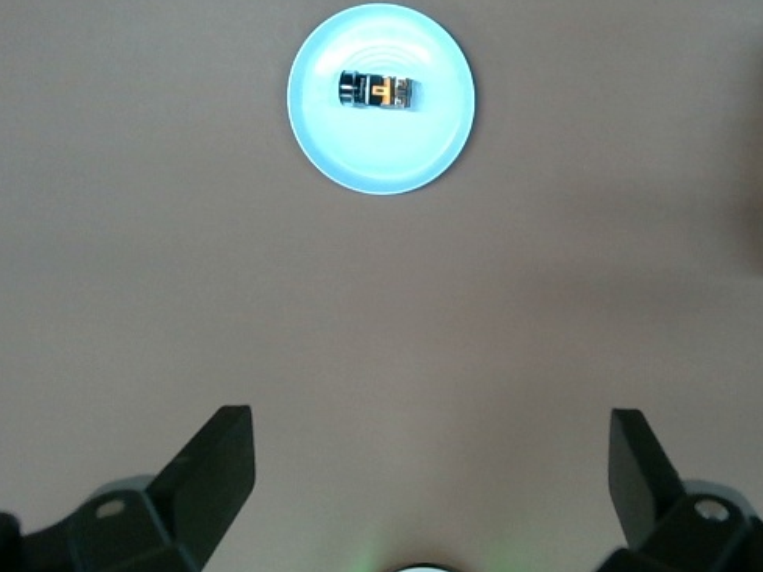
how wide the blue plate @ 384,136 is? Roughly is fine. Tell me briefly.
=> From the image, the width of the blue plate @ 384,136 is estimated at 186 mm.
Guess how far the blue plate @ 384,136 is from the lens. Roughly is fine. Tell me briefly.
=> The blue plate @ 384,136 has a depth from the camera of 615 mm.
